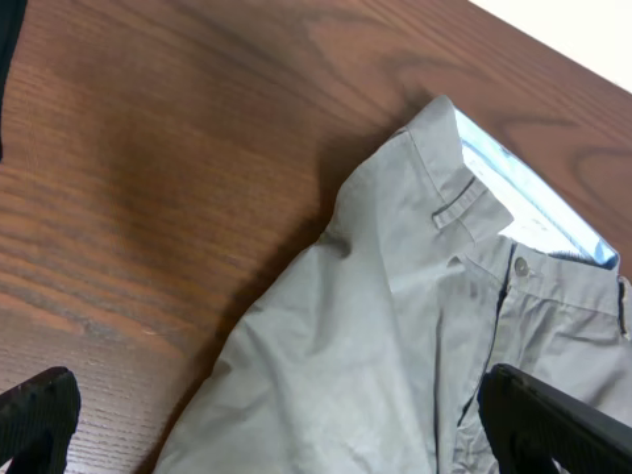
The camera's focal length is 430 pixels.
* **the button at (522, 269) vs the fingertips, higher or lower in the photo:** Higher.
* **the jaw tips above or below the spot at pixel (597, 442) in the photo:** Above.
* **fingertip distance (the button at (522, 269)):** 12 inches.
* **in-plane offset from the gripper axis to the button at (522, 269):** Right: 8 inches / down: 4 inches.
